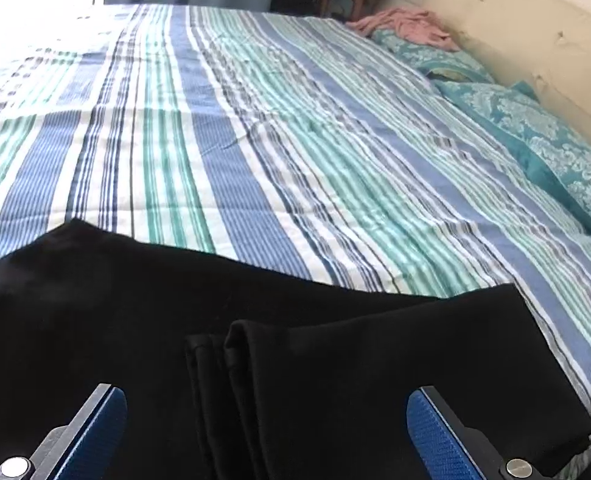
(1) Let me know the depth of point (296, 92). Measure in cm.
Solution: 71.8 cm
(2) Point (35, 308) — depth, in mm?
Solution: 182 mm
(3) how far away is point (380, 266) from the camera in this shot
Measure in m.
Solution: 0.333 m
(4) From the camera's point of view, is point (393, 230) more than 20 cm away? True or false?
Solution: true
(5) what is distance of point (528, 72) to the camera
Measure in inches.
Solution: 41.4 in
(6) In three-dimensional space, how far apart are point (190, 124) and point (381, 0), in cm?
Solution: 226.2 cm
